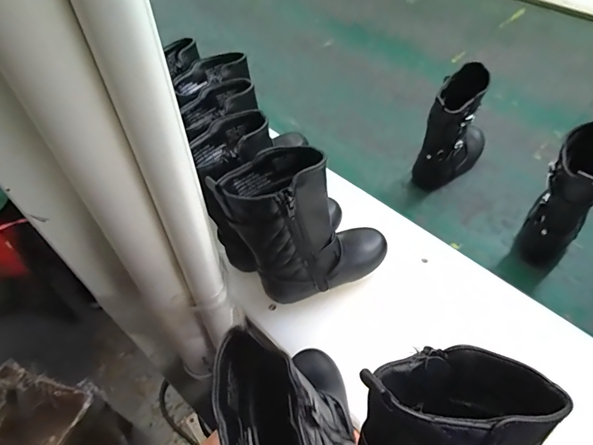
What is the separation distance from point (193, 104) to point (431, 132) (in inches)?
12.10

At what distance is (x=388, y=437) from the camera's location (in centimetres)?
18.4

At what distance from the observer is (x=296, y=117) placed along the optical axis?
732 mm

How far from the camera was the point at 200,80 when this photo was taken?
45.5cm

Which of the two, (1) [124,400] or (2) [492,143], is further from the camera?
(1) [124,400]

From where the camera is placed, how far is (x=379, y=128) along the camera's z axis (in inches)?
28.61

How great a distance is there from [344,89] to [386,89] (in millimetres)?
85

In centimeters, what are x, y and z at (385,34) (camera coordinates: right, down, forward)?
(22.0, -46.4, 95.8)

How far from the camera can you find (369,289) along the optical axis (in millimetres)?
455

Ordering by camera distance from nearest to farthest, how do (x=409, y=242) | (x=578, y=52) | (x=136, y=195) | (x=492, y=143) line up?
(x=136, y=195) → (x=409, y=242) → (x=492, y=143) → (x=578, y=52)

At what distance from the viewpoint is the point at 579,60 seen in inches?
33.61

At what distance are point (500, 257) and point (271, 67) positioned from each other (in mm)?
617

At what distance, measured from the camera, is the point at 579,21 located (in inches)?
37.62

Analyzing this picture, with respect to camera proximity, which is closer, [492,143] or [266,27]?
[492,143]

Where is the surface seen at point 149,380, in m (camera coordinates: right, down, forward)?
(-0.434, 0.469, 1.151)

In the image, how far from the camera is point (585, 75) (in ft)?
2.663

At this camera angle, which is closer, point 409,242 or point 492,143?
point 409,242

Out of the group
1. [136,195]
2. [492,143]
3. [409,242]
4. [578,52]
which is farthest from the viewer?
[578,52]

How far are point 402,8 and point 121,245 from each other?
1033 millimetres

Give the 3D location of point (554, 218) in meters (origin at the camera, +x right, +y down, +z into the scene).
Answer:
(0.309, -0.005, 0.466)

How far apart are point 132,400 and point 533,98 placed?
1.254 metres

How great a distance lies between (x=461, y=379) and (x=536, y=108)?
71.7cm

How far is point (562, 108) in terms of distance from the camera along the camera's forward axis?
2.429 ft
